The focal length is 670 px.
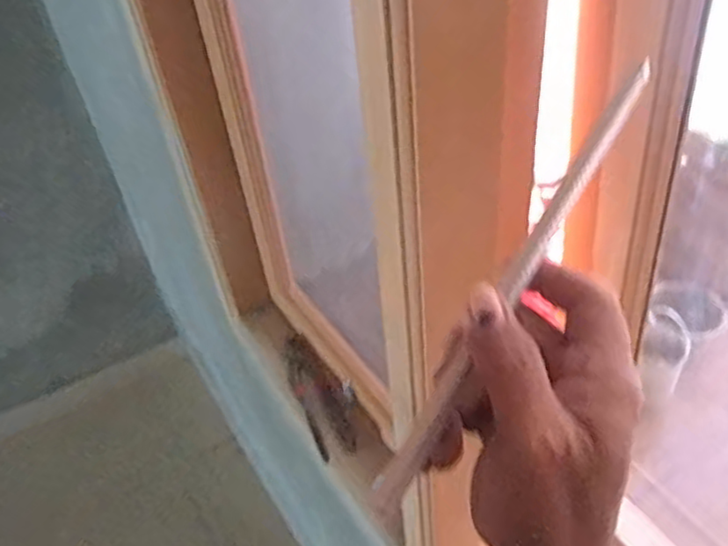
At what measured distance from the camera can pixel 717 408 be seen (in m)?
1.917

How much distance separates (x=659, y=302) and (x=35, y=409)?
1.905 m

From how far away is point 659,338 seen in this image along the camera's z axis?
1.933 metres

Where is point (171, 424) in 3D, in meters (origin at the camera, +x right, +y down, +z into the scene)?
(-0.576, 0.459, 2.047)

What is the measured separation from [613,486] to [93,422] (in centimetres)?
206.2

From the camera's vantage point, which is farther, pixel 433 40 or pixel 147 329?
pixel 147 329

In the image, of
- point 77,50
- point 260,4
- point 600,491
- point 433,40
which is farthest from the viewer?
point 77,50

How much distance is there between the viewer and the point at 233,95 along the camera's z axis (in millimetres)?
870

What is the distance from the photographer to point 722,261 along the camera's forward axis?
79.13 inches

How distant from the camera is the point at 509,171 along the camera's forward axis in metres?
0.402

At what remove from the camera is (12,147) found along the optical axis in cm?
171.5

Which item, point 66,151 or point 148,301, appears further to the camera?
point 148,301

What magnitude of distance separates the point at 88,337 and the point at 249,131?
1399 mm

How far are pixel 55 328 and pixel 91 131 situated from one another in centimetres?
63.3

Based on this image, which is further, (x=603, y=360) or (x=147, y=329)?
(x=147, y=329)

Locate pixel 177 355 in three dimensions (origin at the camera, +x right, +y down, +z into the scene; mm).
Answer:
(-579, 260, 2126)

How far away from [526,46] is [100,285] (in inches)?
72.56

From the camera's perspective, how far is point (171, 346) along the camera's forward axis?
2.128 metres

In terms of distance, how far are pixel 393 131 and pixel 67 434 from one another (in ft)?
6.582

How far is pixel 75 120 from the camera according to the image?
169.7 centimetres

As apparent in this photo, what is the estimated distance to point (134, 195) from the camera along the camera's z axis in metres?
1.819

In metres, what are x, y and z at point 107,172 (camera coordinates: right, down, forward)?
(-0.665, -0.259, 1.815)

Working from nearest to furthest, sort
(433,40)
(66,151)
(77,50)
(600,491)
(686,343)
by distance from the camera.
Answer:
1. (600,491)
2. (433,40)
3. (77,50)
4. (66,151)
5. (686,343)
